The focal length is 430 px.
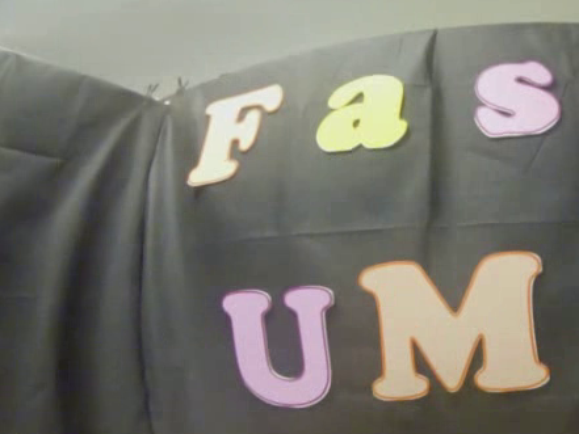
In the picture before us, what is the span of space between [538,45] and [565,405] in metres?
1.054

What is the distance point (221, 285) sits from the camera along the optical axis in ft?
3.468

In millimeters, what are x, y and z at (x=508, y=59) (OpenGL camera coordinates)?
(511, 504, -949)

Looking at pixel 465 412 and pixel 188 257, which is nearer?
pixel 465 412

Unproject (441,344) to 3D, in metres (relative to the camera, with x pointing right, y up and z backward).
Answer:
(0.304, -0.295, -0.780)

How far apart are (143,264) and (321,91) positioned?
0.755 metres

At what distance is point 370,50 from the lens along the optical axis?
1.115 metres

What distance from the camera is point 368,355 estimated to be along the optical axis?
835 millimetres

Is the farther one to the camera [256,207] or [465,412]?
[256,207]

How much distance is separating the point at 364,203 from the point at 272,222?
0.757 ft

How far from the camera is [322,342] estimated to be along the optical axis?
0.871m

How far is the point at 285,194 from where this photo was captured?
1041 millimetres

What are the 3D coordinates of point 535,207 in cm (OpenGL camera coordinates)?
(51.4, 3.8, -79.3)

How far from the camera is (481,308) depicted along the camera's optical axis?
771 millimetres

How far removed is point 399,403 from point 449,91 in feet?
2.789

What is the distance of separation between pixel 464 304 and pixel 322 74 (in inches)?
31.90

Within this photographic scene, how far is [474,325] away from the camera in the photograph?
76.5cm

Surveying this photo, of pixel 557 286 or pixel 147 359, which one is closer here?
pixel 557 286

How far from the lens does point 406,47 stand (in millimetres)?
1072

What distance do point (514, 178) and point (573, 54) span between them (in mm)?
483

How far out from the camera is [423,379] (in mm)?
773
